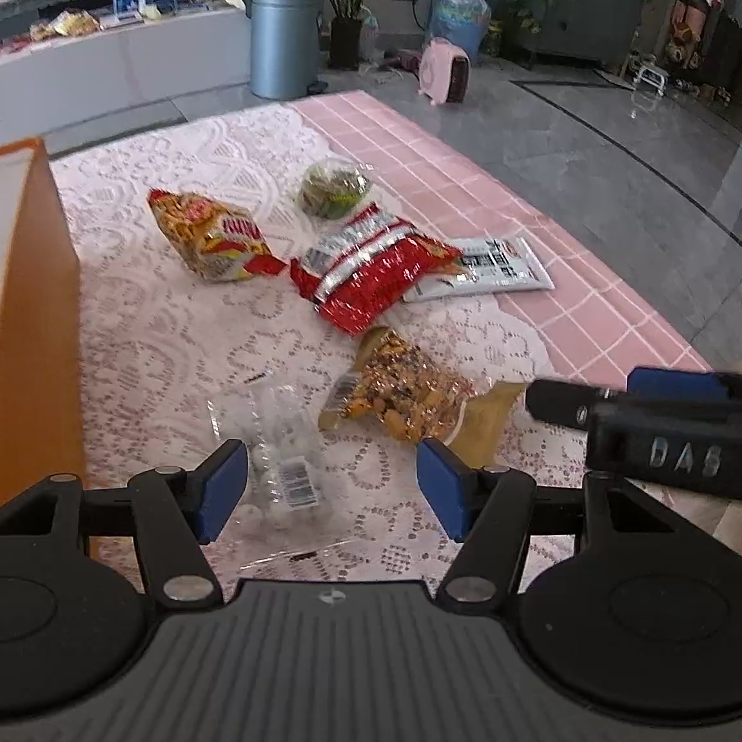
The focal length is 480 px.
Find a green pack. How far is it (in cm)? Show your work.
Location: (334, 191)
Opposite edges: (302, 183), (367, 198)
Size in pixels = √((367 - 302)² + (198 - 183)²) = 67 px
True size ≈ 5.3 cm
Depth = focal length × true size / size in pixels = 480 × 5.3 / 67 = 38.0 cm
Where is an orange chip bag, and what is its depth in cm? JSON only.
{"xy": [211, 233], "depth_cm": 29.2}
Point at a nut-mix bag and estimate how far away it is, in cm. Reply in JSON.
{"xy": [410, 388], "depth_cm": 26.8}
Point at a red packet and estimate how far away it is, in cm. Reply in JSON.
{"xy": [372, 275], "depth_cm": 32.0}
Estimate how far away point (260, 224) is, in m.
0.39
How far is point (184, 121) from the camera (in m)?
1.37
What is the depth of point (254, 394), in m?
0.27
